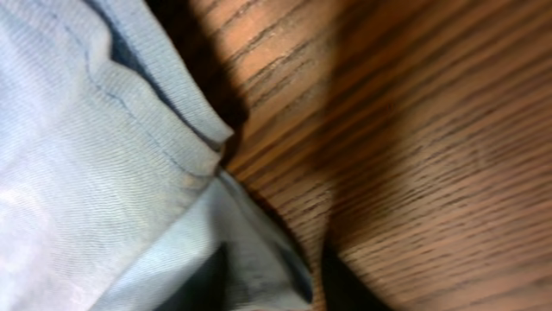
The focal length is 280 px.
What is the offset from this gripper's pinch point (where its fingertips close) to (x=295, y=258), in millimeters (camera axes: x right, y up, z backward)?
(8, -1, -1)

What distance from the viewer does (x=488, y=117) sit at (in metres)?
0.067

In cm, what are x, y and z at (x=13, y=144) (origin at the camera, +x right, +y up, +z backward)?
(-8.1, 0.3, -8.6)

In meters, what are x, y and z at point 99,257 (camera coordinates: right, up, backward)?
(-0.062, -0.037, -0.100)

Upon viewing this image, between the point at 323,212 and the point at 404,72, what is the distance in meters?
0.047

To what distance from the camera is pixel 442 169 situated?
7.5cm

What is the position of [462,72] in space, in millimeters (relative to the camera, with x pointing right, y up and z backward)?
(43, 19, -63)

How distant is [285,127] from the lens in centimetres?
7.7

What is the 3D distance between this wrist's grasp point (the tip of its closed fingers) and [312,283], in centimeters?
2.0

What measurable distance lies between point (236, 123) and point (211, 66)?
0.017 metres

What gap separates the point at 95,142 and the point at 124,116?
14mm

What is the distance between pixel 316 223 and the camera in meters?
0.091

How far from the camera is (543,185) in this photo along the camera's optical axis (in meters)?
0.072

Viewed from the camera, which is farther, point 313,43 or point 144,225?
point 144,225

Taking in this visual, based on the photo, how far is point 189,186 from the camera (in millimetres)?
79

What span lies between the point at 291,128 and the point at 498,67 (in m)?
0.049

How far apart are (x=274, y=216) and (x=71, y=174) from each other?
64mm

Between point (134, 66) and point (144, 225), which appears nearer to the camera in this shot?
point (134, 66)

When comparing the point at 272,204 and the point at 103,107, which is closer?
the point at 103,107

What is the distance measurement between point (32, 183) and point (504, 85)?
138 millimetres

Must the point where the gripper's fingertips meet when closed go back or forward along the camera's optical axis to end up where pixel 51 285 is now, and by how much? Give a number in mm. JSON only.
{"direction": "forward", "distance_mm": 24}

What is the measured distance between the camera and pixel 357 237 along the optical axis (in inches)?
3.57

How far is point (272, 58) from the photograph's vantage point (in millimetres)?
69

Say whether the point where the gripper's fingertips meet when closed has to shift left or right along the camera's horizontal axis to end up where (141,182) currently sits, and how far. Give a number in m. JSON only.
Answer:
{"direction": "left", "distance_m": 0.037}

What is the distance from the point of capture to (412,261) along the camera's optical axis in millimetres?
91
